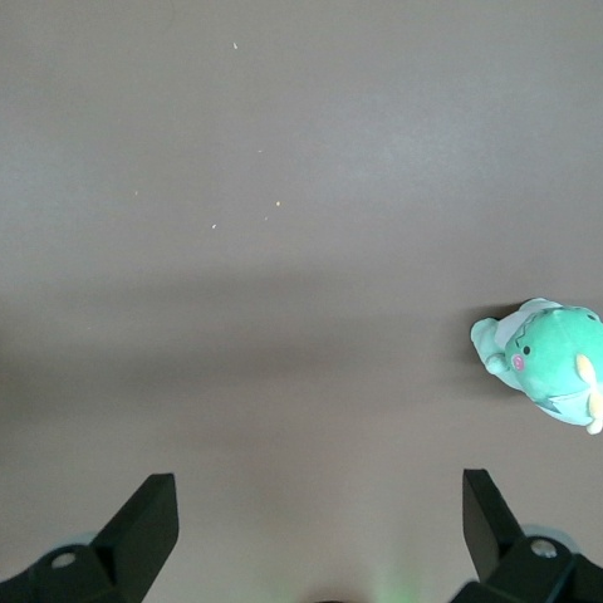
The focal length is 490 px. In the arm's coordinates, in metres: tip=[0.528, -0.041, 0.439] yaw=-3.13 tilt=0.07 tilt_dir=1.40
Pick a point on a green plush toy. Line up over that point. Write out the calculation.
Green plush toy: pixel (552, 351)
Going straight down, the gripper lands at: (344, 285)
Gap right in the picture ≈ 0.190 m
Gap up in the picture ≈ -0.035 m
Picture right, in the arm's axes = (cos(yaw), sin(yaw)) = (cos(-3.13), sin(-3.13)) = (-1.000, -0.012)
Picture up, in the arm's axes = (-sin(yaw), cos(yaw)) = (0.012, -1.000)
Move = gap right × picture right + gap up × picture up = 0.190 × (-1.000, -0.012) + (-0.035) × (0.012, -1.000) = (-0.190, 0.033) m
Goal = tip + move = (0.528, -0.041) + (-0.190, 0.033) = (0.338, -0.008) m
Length of the move = √((-0.190)² + 0.033²) = 0.193 m
Lined up before moving (within 0.02 m)? 0.193 ≥ 0.02, so no
